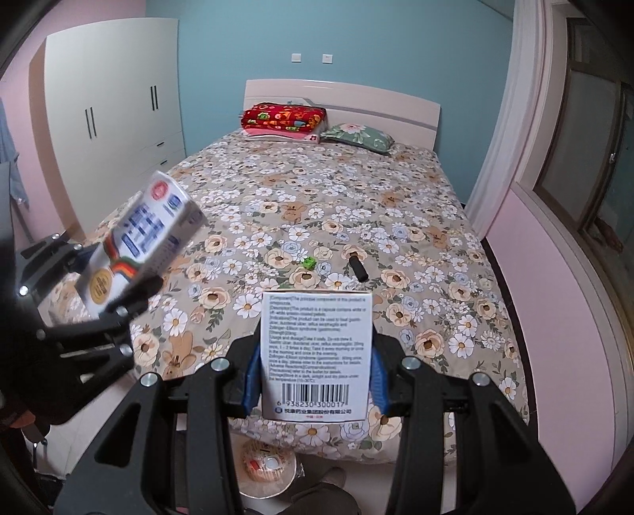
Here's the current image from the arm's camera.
1. In three-dimensional space, how far apart are point (176, 110) and point (390, 142)? Use m.
2.27 meters
2. Which of point (174, 231) and point (391, 67) is at the front, depth-wise?
point (174, 231)
3. How far is point (390, 142) from me, looking through this camera? Use m.
1.70 meters
4. Estimate the true distance between point (455, 103) and point (174, 231). Use m.
2.29 meters
5. Between point (455, 103) and point (176, 110), how much farther out is the latter? Use m.
0.51 meters
